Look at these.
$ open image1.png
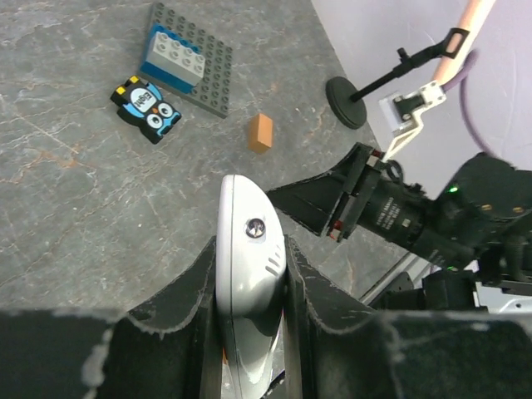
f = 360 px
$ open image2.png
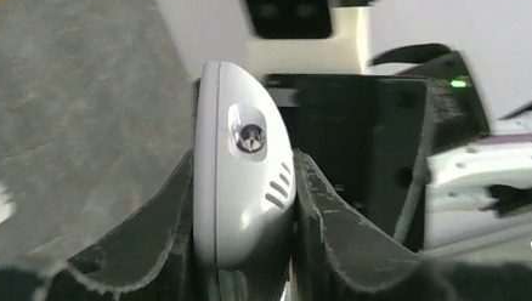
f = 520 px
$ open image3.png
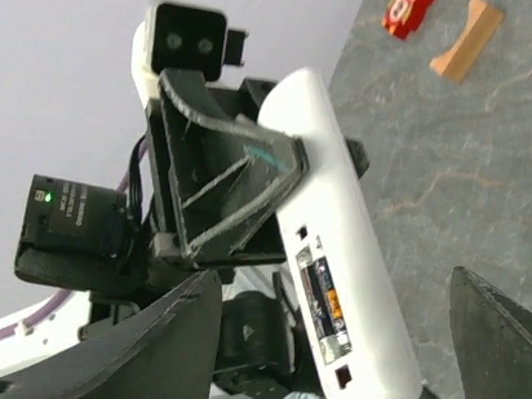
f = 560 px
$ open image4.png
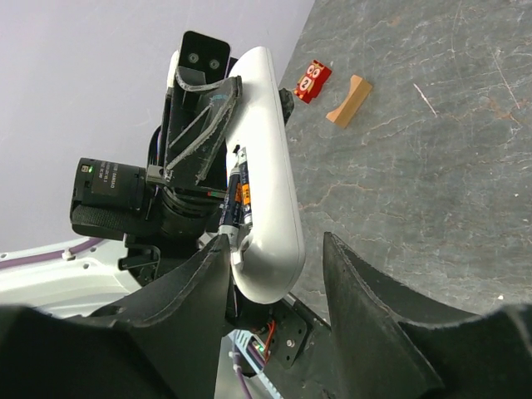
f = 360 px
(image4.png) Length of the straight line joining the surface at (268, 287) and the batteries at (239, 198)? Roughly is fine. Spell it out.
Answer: four centimetres
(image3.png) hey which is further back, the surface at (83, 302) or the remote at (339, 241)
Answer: the surface at (83, 302)
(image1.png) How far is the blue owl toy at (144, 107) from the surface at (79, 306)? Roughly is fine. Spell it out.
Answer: twenty-one centimetres
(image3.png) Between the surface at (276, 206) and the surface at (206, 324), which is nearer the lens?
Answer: the surface at (206, 324)
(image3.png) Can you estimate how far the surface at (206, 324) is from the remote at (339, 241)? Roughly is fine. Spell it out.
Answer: eight centimetres
